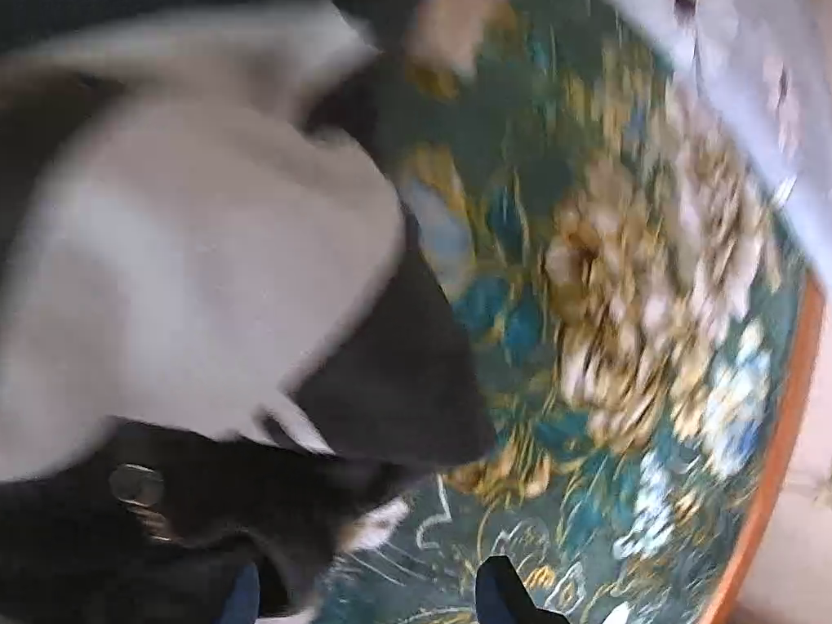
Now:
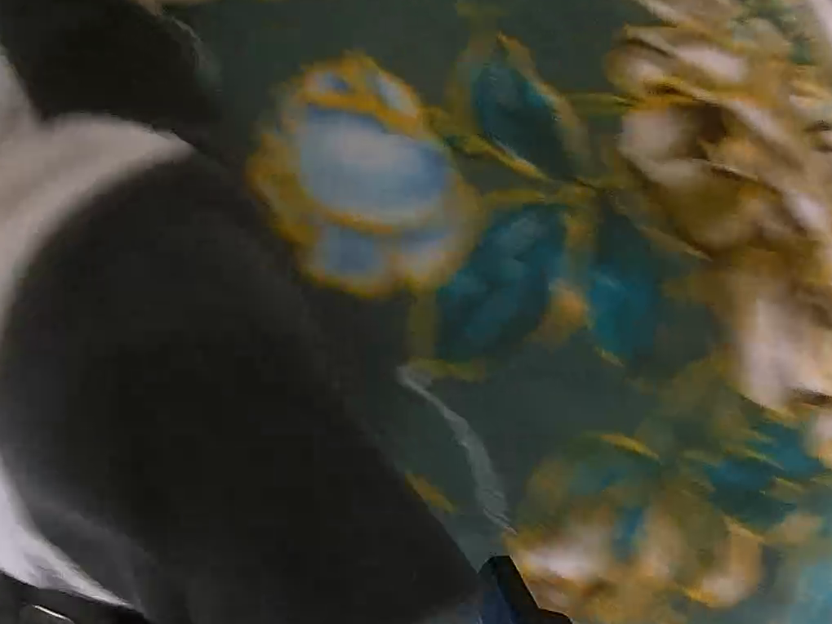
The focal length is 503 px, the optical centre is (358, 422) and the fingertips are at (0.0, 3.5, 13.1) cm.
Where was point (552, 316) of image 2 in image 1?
[491, 332]
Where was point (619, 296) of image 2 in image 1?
[518, 330]
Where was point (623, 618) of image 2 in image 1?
[485, 492]
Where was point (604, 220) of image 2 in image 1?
[524, 290]
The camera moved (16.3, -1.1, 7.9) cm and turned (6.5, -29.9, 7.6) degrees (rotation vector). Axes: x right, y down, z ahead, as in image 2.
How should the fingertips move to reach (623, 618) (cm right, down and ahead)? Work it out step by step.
Match in image 1: (485, 492)
Lens distortion: too large to triangulate
Depth by eye ≈ 18.6 cm
Right of the camera ≈ 11.6 cm
Down from the camera ≈ 8.6 cm
Offset = (right, down, depth) − fingertips = (11.6, 8.6, 18.6) − (0.0, 3.5, 13.1) = (11.6, 5.1, 5.5) cm
Between the fingers? no
